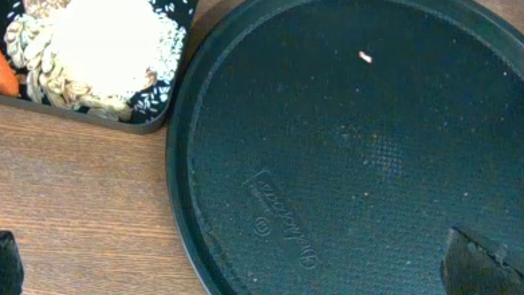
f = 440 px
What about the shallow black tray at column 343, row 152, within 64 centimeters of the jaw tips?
yes

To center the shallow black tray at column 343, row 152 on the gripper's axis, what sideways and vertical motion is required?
right: 9.0 centimeters; down: 12.7 centimeters

